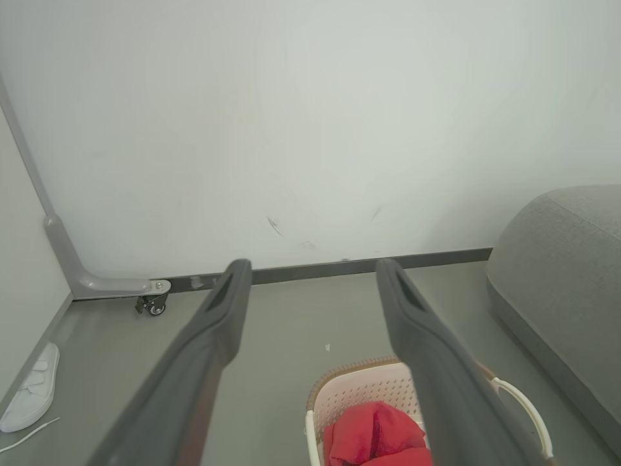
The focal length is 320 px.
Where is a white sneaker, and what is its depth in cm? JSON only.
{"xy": [31, 402], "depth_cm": 50.3}
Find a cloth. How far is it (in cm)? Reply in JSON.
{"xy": [373, 437], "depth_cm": 42.1}
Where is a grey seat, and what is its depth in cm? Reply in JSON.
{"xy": [612, 264], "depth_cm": 45.7}
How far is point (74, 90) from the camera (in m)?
0.53
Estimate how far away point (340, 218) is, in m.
0.79
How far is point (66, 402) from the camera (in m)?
0.54
